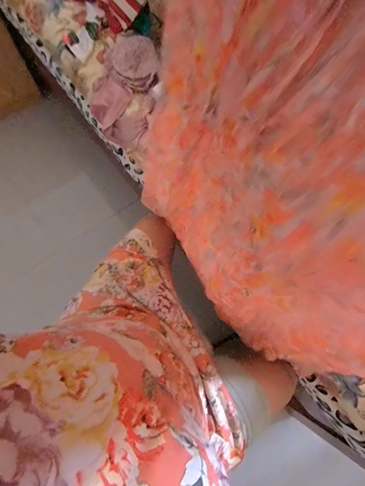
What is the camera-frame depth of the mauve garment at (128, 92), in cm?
66.0
